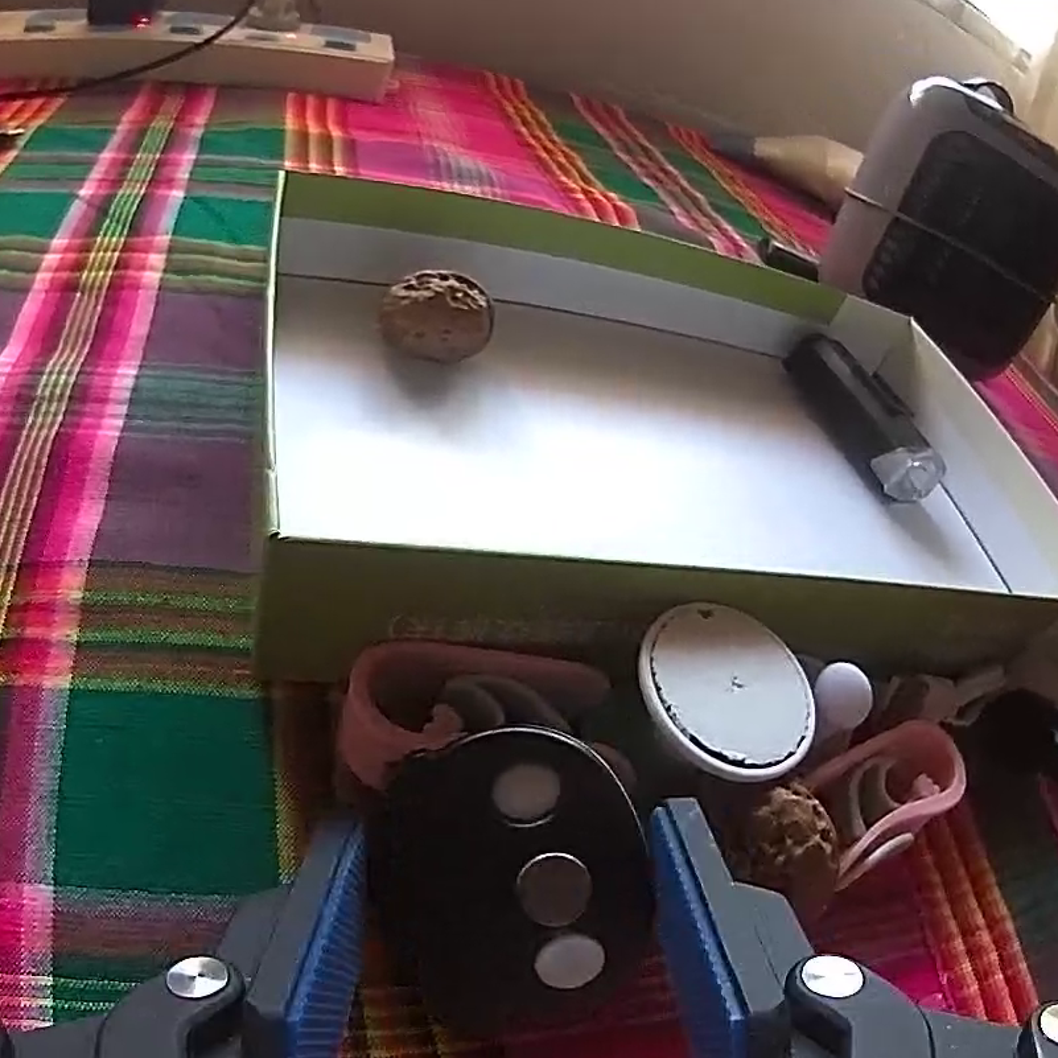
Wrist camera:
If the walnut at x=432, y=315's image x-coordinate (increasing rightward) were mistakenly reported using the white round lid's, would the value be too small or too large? Too large.
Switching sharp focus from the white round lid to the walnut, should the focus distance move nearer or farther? Farther.
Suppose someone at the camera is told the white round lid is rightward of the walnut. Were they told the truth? Yes.
